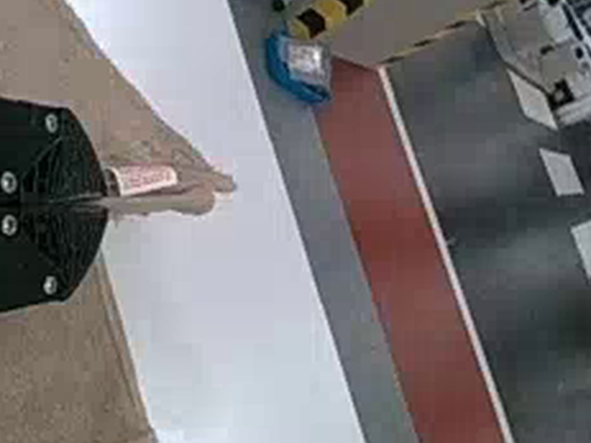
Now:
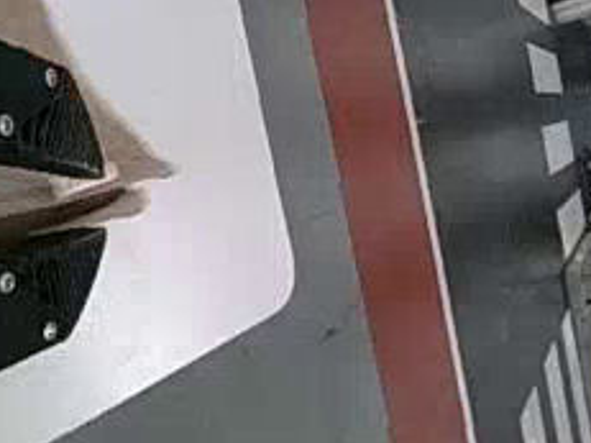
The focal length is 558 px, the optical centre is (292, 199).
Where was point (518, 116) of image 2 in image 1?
[543, 220]
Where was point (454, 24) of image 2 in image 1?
[466, 141]
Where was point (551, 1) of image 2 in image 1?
[554, 107]
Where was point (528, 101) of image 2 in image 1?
[551, 204]
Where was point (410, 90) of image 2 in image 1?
[434, 210]
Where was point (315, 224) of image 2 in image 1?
[359, 361]
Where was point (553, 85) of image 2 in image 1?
[573, 186]
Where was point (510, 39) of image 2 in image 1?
[522, 147]
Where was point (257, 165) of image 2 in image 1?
[325, 361]
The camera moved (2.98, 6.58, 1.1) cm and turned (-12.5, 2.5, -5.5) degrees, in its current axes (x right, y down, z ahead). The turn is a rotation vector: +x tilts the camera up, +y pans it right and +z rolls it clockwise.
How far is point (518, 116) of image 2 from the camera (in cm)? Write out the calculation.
Same point in image 1: (543, 220)
Lens distortion: small
Corrected for the turn = (543, 220) rotated by (12.5, -2.5, 5.5) degrees = (520, 121)
Shift in y = 121 - 116 = 5 px, too small to triangulate
Depth by eye ≈ 535.1 cm
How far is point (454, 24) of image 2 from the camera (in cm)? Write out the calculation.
Same point in image 1: (466, 141)
Lens distortion: small
Corrected for the turn = (466, 141) rotated by (12.5, -2.5, 5.5) degrees = (458, 32)
Shift in y = 32 - 24 = 8 px, too small to triangulate
Depth by eye ≈ 415.2 cm
